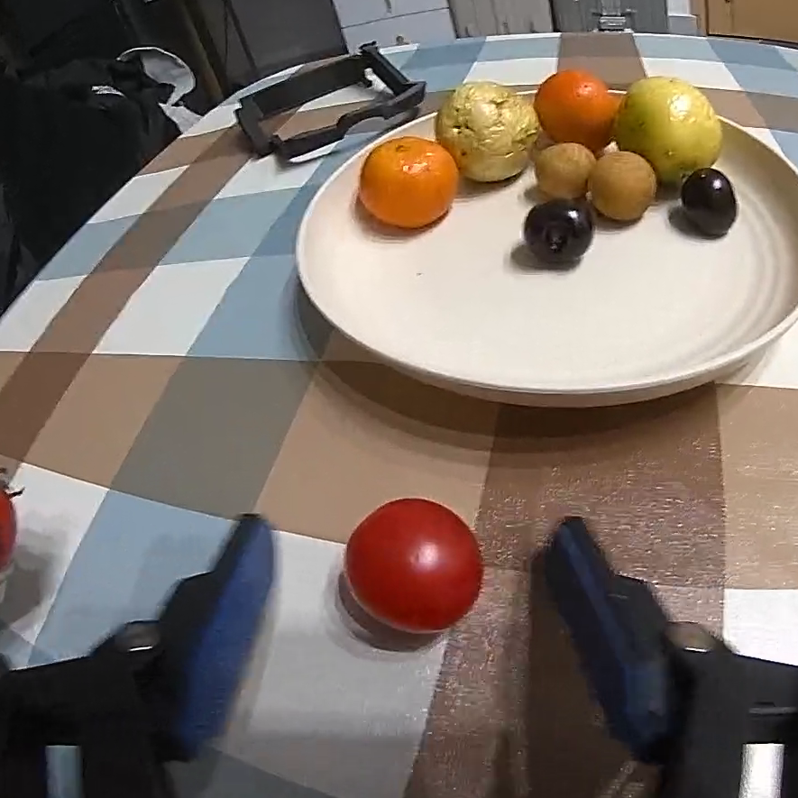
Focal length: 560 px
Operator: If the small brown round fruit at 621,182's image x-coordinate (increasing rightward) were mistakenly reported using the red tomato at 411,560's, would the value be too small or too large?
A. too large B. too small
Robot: B.
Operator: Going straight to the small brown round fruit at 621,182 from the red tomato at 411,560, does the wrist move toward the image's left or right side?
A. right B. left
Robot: A.
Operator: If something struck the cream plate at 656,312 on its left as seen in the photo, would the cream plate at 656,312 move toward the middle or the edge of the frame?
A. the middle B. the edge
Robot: B.
